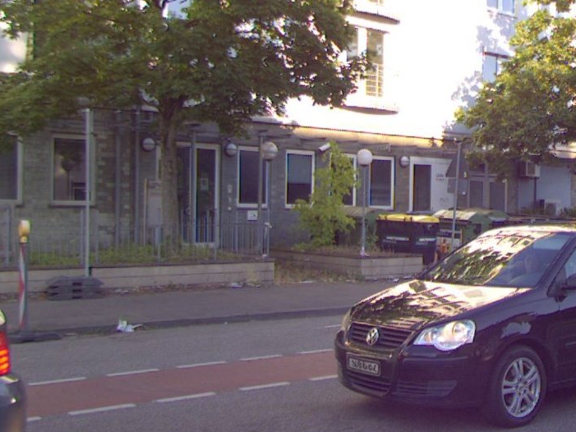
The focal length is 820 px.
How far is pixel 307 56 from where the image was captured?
15917mm

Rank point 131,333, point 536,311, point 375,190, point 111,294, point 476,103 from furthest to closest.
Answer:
point 375,190 > point 476,103 > point 111,294 > point 131,333 > point 536,311

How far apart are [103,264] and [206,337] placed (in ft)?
15.2

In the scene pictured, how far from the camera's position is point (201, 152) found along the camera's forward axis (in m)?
24.1

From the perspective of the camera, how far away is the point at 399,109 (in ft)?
84.4

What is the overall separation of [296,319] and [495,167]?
12.6 metres

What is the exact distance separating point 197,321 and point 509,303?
7.34 m

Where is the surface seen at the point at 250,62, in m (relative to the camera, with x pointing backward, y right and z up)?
(-14.51, -0.61, 2.57)

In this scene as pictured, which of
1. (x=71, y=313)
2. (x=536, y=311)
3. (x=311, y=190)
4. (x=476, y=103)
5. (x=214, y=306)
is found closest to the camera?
(x=536, y=311)

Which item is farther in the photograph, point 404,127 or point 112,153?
point 404,127

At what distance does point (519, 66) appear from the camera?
2449 centimetres

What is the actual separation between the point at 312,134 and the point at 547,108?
6.54 m

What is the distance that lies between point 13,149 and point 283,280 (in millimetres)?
5562

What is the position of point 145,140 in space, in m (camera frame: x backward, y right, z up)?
(-21.12, -3.40, 1.79)

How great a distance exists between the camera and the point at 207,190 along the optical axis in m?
24.0

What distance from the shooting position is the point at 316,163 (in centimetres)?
2408

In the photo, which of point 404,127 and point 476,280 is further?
point 404,127

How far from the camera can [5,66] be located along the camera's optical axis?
1956 cm

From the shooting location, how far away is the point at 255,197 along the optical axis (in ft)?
89.3

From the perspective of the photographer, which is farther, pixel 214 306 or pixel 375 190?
pixel 375 190

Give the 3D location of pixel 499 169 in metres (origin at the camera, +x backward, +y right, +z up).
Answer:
(-23.20, 6.18, 1.32)

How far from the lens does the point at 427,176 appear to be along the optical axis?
27.0 metres

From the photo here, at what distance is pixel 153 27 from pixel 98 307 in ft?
15.1
